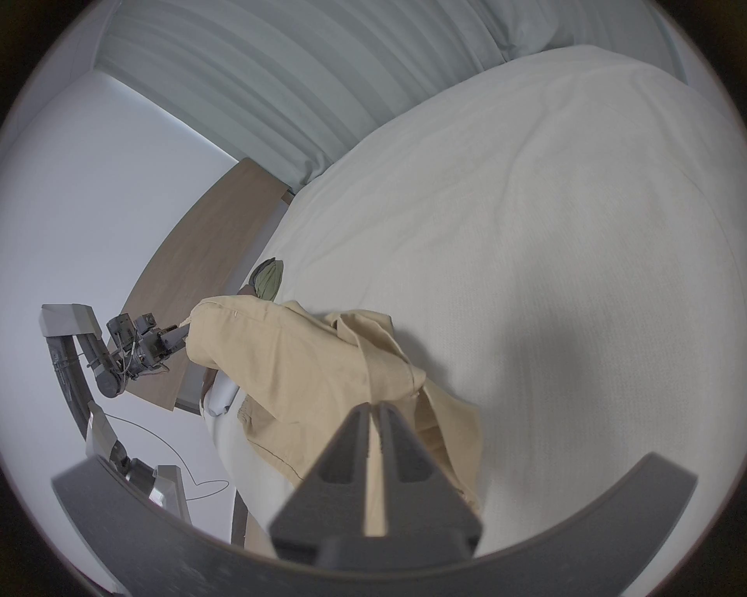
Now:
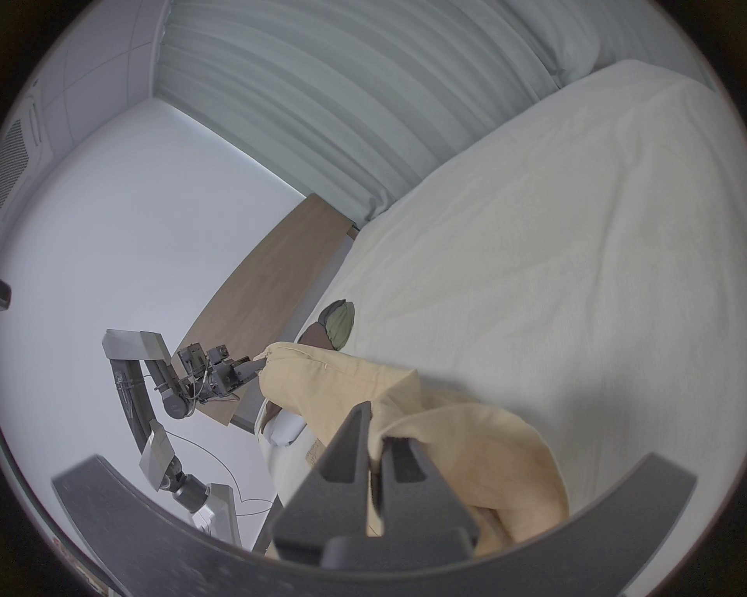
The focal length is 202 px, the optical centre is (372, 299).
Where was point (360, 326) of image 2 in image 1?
[287, 279]
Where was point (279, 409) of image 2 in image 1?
[213, 377]
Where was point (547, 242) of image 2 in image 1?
[459, 171]
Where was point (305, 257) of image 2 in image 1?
[238, 223]
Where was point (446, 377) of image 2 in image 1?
[358, 302]
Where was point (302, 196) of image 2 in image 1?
[235, 160]
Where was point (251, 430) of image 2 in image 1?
[197, 412]
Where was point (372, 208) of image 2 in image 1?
[308, 171]
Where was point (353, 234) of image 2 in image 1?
[288, 199]
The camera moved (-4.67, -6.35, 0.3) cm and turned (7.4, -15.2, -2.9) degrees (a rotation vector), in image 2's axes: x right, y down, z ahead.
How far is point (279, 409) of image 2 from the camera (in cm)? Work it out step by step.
Same point in image 1: (213, 377)
Lens distortion: too large to triangulate
Depth by eye ≈ 52.0 cm
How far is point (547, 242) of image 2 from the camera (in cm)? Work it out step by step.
Same point in image 1: (459, 171)
Lens distortion: too large to triangulate
Depth by eye ≈ 21.5 cm
